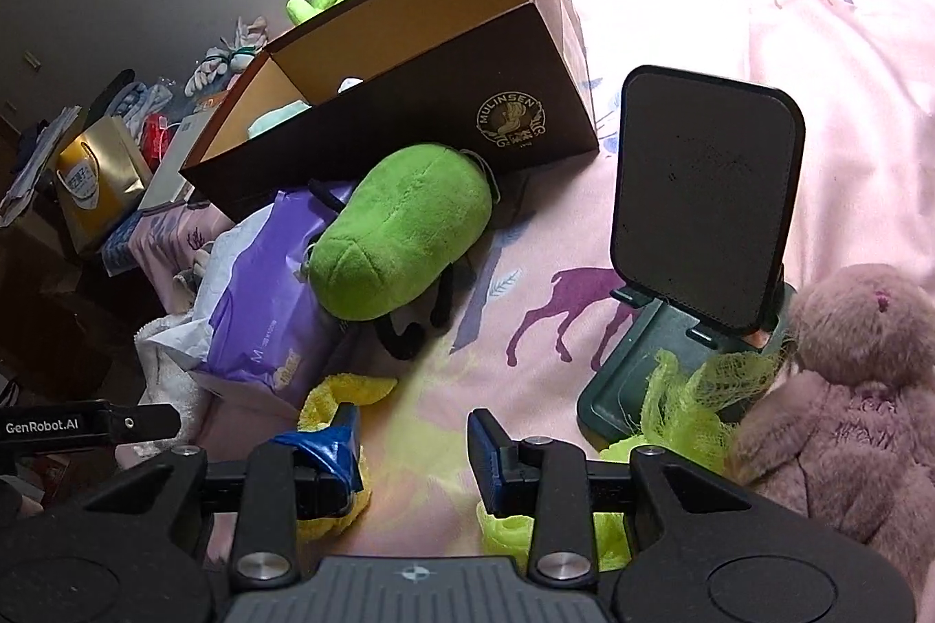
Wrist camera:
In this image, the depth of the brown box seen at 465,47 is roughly 0.26 m.
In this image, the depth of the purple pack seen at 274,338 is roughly 0.27 m.
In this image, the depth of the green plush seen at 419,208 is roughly 0.26 m.
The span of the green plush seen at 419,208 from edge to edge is 0.07 m.
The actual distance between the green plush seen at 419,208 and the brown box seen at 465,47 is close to 0.10 m.
